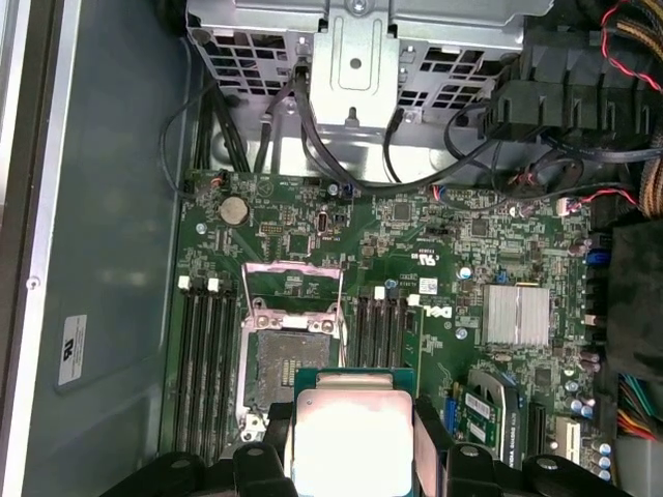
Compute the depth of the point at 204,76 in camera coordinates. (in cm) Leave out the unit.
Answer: 32
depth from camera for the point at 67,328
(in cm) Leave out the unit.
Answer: 18
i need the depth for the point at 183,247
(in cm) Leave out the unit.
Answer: 30
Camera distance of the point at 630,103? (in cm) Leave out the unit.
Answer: 24
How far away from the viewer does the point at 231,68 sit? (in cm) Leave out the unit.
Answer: 28
